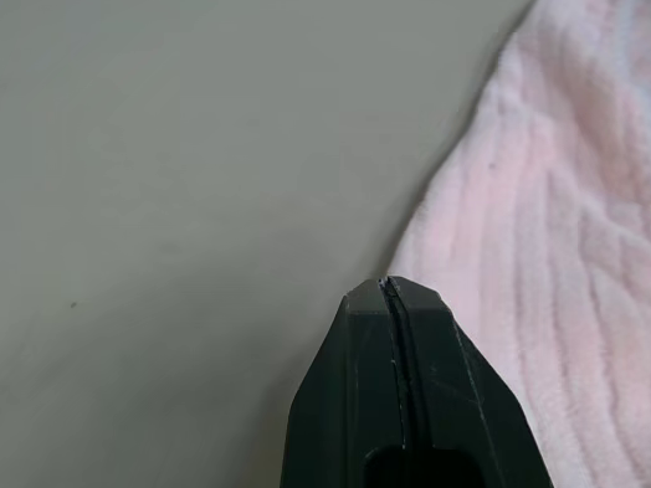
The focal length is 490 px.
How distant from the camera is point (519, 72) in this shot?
24.1cm

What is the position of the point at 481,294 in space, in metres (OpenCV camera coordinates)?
(0.054, 0.018, 0.166)

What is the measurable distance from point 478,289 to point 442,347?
0.10 meters

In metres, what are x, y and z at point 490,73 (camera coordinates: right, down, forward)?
(0.088, -0.092, 0.261)

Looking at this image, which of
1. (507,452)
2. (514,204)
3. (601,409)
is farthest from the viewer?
(514,204)

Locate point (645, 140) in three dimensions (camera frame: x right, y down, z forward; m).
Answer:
(0.144, -0.046, 0.214)

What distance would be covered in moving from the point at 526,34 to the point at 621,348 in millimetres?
181

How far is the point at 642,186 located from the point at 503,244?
7.3cm

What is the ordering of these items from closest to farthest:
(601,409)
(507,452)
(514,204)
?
(507,452) < (601,409) < (514,204)

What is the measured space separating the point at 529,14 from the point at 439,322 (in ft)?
0.87

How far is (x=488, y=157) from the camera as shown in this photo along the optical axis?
208 mm

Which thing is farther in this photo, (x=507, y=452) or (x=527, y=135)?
(x=527, y=135)

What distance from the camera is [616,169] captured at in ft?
0.67

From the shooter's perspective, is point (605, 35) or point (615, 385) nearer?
point (615, 385)

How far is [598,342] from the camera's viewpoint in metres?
0.15

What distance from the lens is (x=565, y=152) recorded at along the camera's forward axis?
0.680 feet

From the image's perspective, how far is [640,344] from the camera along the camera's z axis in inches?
5.90

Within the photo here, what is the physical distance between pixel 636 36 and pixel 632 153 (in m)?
0.11

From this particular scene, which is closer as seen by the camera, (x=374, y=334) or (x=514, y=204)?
(x=374, y=334)

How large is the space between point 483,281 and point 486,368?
4.22 inches

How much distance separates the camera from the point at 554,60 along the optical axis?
9.48 inches

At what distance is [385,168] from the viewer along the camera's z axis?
0.21 meters

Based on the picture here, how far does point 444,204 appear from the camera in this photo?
191 mm
